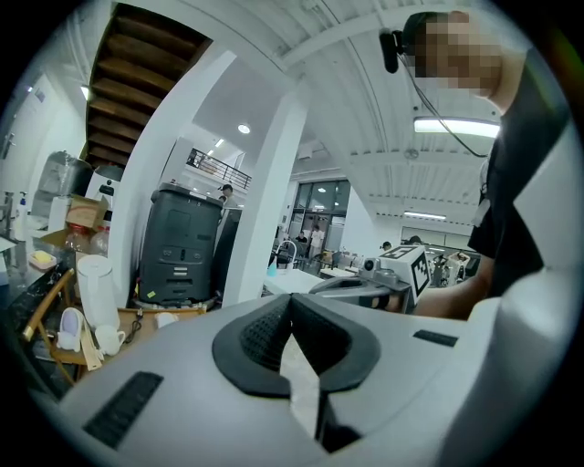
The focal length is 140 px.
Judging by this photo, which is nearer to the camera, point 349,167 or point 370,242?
point 349,167

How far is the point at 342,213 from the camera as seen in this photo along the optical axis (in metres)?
5.652

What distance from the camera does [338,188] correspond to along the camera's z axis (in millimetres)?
5986

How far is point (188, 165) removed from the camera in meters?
4.741

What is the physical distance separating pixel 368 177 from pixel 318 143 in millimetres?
2408

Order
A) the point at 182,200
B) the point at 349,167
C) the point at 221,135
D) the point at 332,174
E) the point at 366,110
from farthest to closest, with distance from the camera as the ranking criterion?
the point at 332,174 > the point at 221,135 > the point at 349,167 > the point at 366,110 > the point at 182,200

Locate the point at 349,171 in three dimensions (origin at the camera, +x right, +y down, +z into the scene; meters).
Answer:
(1.233, -1.222, 2.635)

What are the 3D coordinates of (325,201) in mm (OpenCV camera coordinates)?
(1592, -1274, 6086)

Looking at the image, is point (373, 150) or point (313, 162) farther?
point (313, 162)

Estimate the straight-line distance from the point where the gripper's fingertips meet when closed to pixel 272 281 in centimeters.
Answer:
101.2

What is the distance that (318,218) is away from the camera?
19.528ft

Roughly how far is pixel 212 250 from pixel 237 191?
575.5 centimetres

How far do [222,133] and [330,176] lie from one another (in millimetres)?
4712

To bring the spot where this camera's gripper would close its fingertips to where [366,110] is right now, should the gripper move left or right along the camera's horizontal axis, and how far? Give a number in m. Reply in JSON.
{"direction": "right", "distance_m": 0.981}

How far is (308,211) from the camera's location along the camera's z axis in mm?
6196

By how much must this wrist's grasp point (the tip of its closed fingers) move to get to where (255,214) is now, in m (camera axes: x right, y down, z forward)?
(-0.260, -0.154, 0.846)

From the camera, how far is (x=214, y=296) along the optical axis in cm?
118.5

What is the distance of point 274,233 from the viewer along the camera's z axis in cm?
106.7

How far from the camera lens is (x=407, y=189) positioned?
279.4 cm

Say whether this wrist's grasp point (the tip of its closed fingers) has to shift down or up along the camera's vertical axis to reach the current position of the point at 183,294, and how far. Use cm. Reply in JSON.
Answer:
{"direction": "down", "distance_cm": 46.9}

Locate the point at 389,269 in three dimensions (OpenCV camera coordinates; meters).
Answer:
(0.148, 0.061, 0.175)

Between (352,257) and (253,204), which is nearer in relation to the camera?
(253,204)

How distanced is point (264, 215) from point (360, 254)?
514.7 cm

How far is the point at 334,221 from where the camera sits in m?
5.766

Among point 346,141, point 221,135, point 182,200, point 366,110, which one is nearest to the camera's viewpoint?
point 182,200

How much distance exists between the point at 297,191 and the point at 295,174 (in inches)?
33.11

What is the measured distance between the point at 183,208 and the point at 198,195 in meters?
0.146
